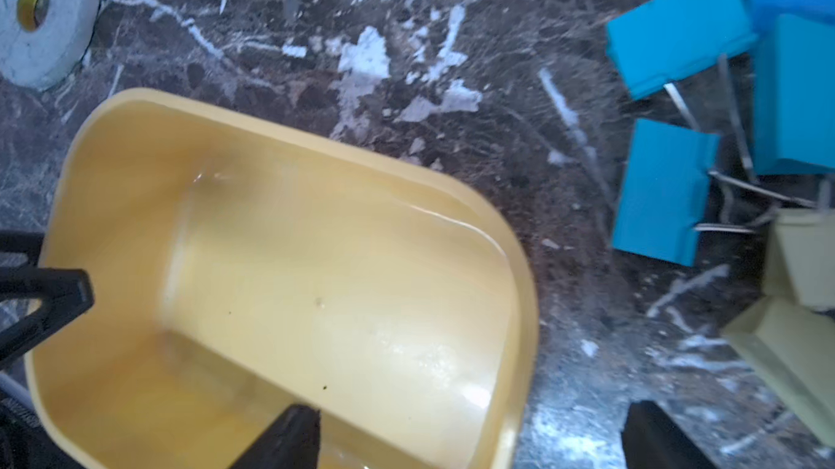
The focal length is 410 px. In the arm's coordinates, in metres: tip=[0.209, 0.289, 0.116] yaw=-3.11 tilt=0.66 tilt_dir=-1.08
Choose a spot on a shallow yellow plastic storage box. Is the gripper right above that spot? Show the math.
Shallow yellow plastic storage box: pixel (300, 270)
Where the gripper would land: (539, 335)
Offset right in the image ≈ -0.135 m
Offset up in the image ≈ 0.025 m
Image right, in the arm's axes = (cos(yaw), sin(yaw)) = (cos(-3.11), sin(-3.11)) = (-1.000, -0.032)
Image up, in the arm's axes = (-sin(yaw), cos(yaw)) = (0.032, -1.000)
Move = offset right × image right + offset up × image up = -0.135 × (-1.000, -0.032) + 0.025 × (0.032, -1.000) = (0.136, -0.021) m
Goal = tip + move = (0.209, 0.289) + (0.136, -0.021) = (0.345, 0.268) m
Length of the move = √(0.136² + (-0.021)²) = 0.138 m
Lined up (within 0.02 m)? 0.138 ≥ 0.02, so no
